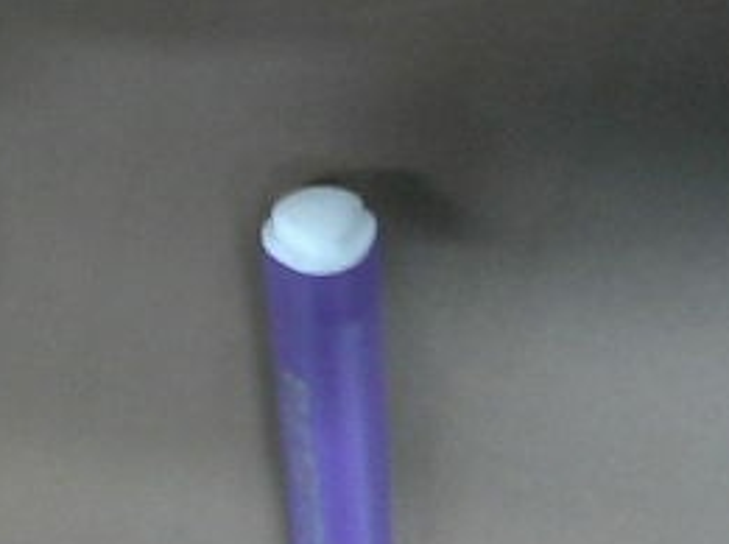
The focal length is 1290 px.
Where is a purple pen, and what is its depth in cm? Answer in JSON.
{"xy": [319, 238], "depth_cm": 17.1}
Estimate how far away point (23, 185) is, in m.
0.176
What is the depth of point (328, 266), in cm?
17.2
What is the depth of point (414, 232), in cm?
18.1
